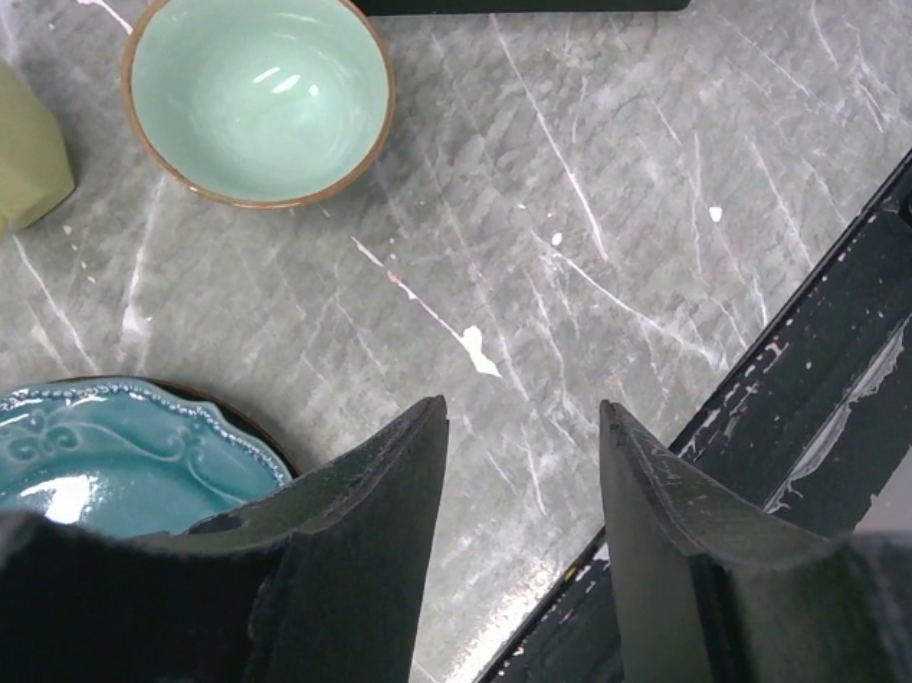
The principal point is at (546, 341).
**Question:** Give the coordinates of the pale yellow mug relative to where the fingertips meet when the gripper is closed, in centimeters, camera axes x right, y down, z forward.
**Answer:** [-22.7, -9.5, 11.4]

